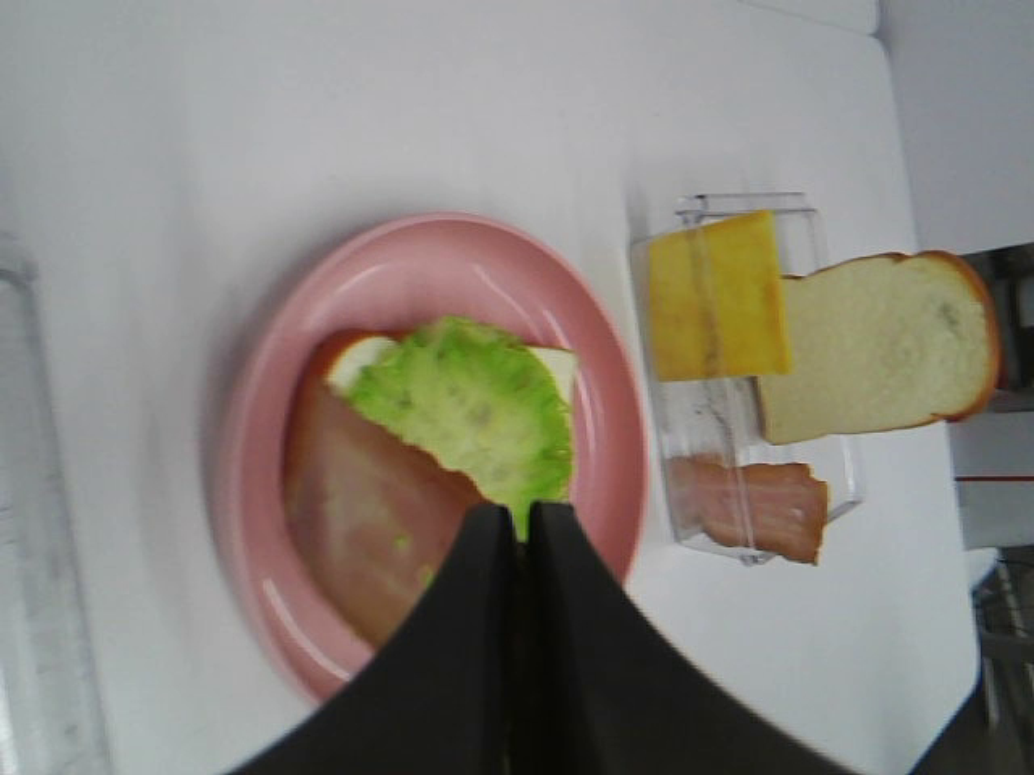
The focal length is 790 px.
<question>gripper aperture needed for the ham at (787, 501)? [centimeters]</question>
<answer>approximately 3.9 cm</answer>
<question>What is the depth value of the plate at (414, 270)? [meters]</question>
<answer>approximately 0.333 m</answer>
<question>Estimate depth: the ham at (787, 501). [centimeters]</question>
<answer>approximately 37.9 cm</answer>
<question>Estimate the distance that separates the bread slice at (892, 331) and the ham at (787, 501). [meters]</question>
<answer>approximately 0.140 m</answer>
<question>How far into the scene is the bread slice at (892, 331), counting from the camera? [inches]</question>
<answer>approximately 17.9 in</answer>
